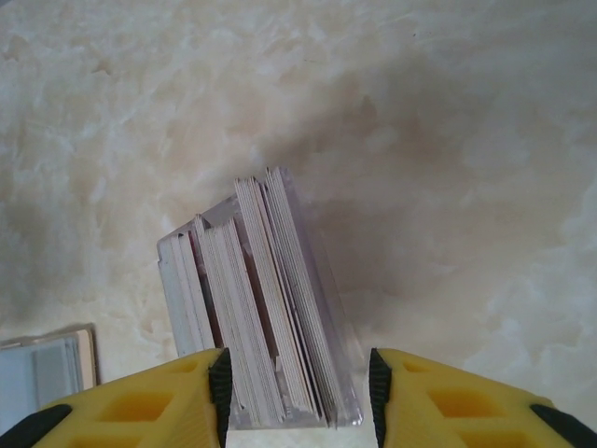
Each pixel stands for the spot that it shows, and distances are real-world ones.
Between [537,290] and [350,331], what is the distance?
92 millimetres

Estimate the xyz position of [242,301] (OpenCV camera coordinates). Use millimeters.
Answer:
(-23, 30, 151)

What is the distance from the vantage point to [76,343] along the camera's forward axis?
0.299m

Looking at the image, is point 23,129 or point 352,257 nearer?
point 352,257

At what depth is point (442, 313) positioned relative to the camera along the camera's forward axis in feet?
0.586

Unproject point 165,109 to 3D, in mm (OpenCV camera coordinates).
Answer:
(-99, -88, 273)

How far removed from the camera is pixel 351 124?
205 mm

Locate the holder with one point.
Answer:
(335,317)

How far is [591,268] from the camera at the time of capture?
0.501 ft

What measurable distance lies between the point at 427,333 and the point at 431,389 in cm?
12.1

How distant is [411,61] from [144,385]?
0.191 meters

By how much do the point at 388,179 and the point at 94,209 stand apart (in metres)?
0.246

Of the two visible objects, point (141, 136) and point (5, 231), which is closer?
point (141, 136)

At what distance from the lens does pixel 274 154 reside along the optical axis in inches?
8.94

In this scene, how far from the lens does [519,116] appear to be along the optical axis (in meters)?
0.168

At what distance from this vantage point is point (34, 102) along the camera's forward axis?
0.357m

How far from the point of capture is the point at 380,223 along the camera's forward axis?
19.5cm

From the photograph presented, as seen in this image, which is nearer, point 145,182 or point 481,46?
point 481,46
